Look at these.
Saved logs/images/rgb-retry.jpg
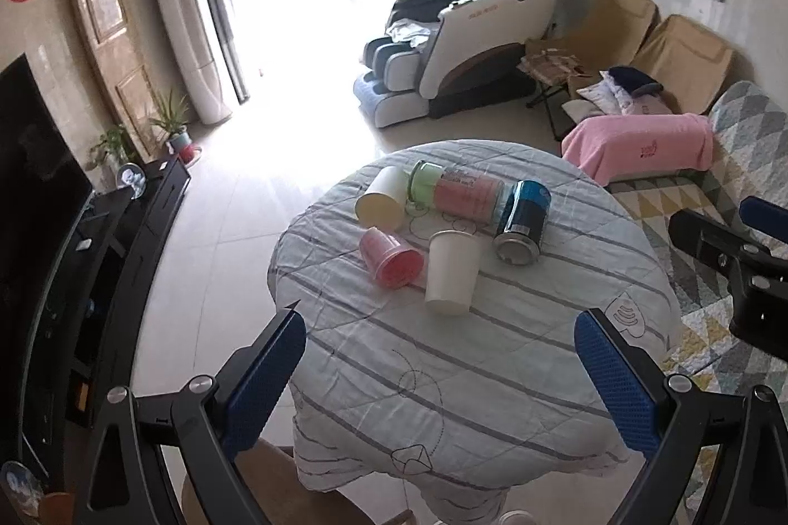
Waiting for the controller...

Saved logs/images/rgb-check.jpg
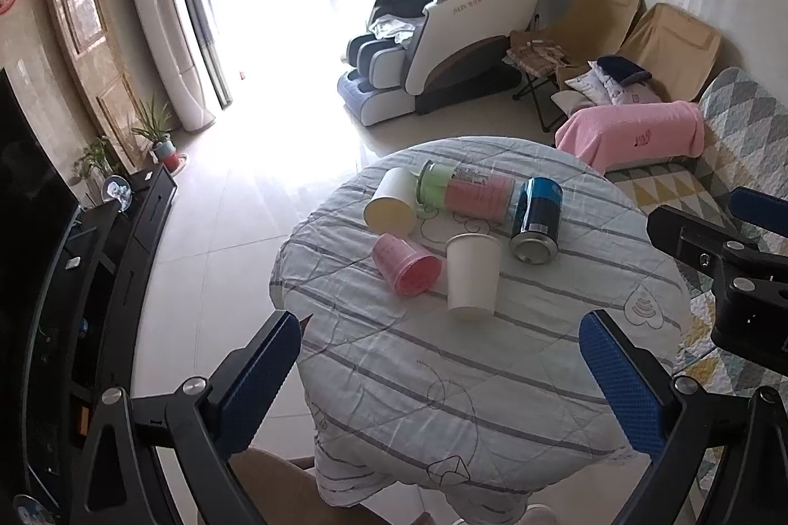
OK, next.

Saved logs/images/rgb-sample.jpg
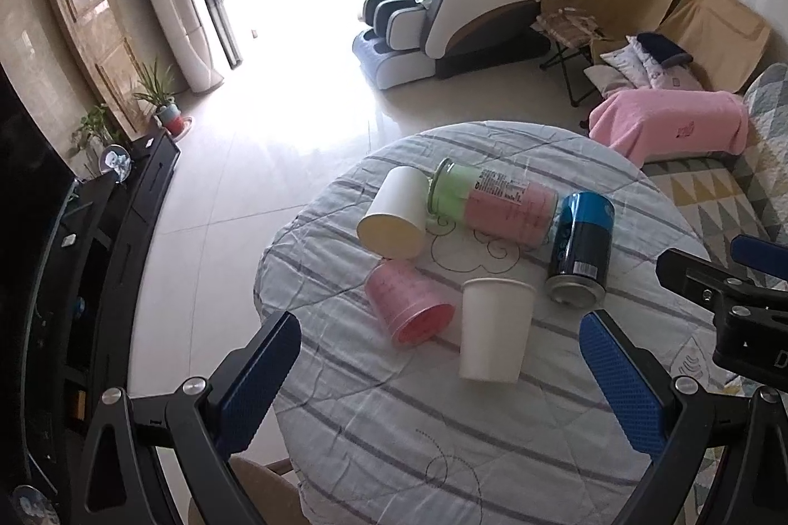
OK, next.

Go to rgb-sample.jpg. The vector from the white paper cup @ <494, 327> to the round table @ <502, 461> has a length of 131 mm.
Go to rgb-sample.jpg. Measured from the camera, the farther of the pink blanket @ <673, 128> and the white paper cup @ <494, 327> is the pink blanket.
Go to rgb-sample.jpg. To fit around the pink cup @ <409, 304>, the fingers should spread 60 mm.
